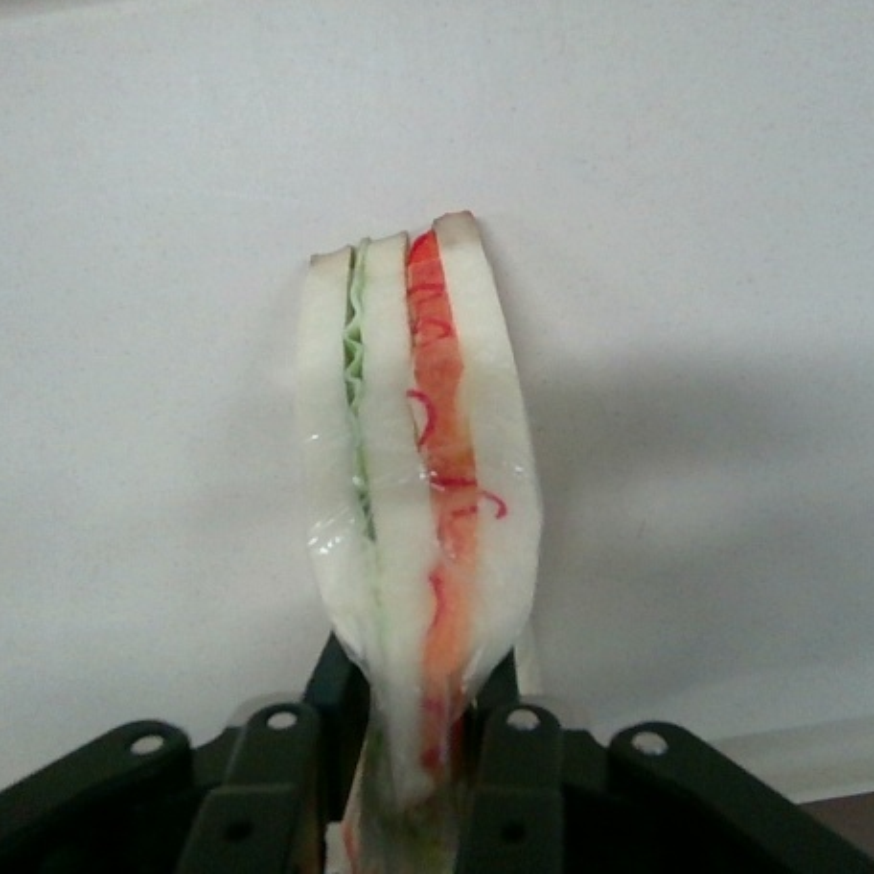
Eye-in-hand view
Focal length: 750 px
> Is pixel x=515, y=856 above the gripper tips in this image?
No.
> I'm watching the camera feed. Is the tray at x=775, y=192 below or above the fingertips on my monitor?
In the image, the tray at x=775, y=192 is above the fingertips.
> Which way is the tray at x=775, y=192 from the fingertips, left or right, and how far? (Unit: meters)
Roughly 0.09 m to the right for the tray at x=775, y=192.
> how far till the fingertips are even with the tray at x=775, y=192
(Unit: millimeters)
Around 56 mm forward.
